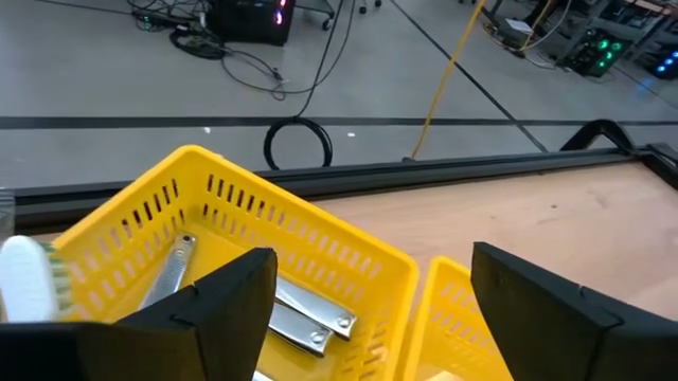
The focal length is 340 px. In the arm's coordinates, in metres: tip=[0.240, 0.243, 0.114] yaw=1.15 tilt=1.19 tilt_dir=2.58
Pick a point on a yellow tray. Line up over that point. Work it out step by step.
Yellow tray: pixel (196, 196)
Spot straight below the gripper: (290, 376)
Offset right in the image: about -0.076 m
Offset up in the image: about 0.089 m
Image right, in the arm's axes = (cos(yaw), sin(yaw)) = (cos(1.15), sin(1.15)) = (0.408, 0.913)
Image up, in the arm's axes = (-sin(yaw), cos(yaw)) = (-0.913, 0.408)
Move = offset right * image right + offset up * image up = -0.076 * (0.408, 0.913) + 0.089 * (-0.913, 0.408) = (-0.112, -0.033) m
New position = tip + move = (0.240, 0.243) + (-0.112, -0.033) = (0.128, 0.210) m
Distance to move = sqrt((-0.112)^2 + (-0.033)^2) = 0.117 m
Lined up already (within 0.02 m)? 0.117 >= 0.02, so no
